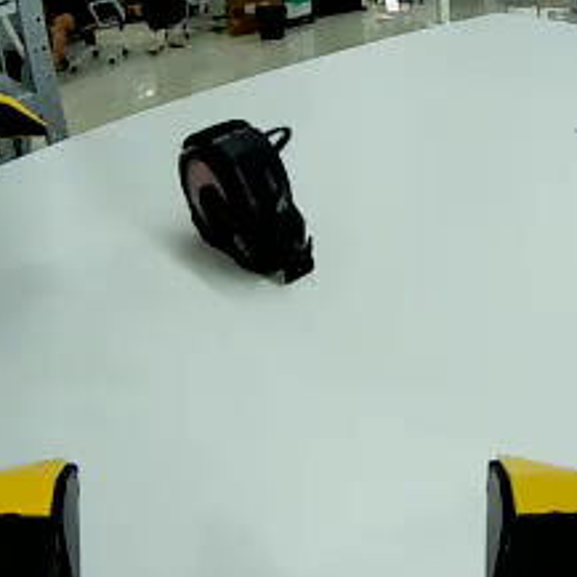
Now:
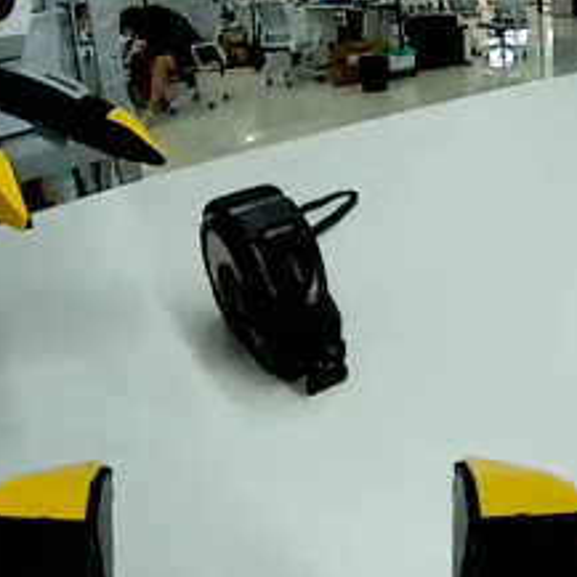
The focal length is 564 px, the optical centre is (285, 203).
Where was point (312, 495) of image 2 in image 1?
[308, 352]
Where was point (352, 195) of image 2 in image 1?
[286, 131]
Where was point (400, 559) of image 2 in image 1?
[386, 387]
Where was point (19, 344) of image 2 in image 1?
[21, 278]
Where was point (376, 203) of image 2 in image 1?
[308, 136]
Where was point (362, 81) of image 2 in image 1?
[260, 30]
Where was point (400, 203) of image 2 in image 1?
[329, 135]
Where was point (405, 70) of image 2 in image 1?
[302, 17]
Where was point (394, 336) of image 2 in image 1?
[345, 236]
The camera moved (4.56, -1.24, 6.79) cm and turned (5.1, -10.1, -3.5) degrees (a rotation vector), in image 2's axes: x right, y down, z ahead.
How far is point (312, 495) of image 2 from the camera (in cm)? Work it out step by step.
In image 1: (308, 352)
Lens distortion: too large to triangulate
Depth ≈ 20.6 cm
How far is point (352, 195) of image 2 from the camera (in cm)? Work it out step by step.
In image 1: (286, 131)
Lens distortion: small
With the camera's turn undone = (286, 131) rotated by (-5.1, 10.1, 3.5) degrees = (389, 184)
Disparity in x = 389 - 352 = 37 px
Pixels from centre = 389 - 285 = 104 px
Depth = (focal length × move right - pixels from centre × move ahead) / disparity = (564 × 4.56 - 104 × 6.79) / 37 = (2571.84 - 706.16) / 37 = 1865.68 / 37 = 50.4 cm
